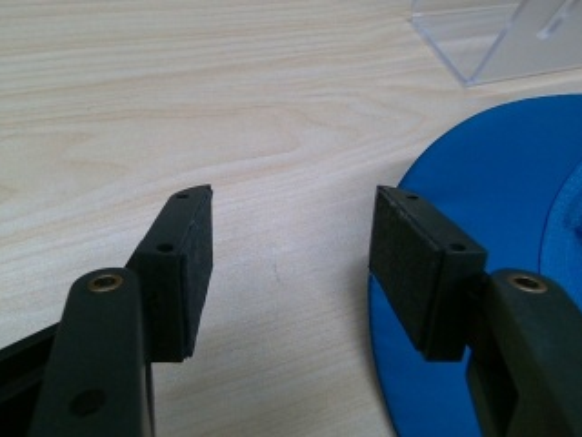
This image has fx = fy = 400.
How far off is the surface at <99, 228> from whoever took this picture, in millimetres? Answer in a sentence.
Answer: The z-distance from the camera to the surface at <99, 228> is 139 millimetres.
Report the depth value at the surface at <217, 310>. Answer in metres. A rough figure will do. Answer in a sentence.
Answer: The distance between the lens and the surface at <217, 310> is 0.13 metres.
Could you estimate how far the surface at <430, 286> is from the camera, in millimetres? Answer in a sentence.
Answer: In this image, the depth of the surface at <430, 286> is roughly 81 millimetres.
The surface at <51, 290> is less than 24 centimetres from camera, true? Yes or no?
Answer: Yes
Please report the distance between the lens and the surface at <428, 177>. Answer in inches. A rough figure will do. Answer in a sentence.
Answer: The surface at <428, 177> lies at roughly 5 inches from the camera.
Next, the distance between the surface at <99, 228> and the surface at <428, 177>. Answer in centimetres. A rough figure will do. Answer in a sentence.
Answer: Between the surface at <99, 228> and the surface at <428, 177>, the distance is 12 centimetres.
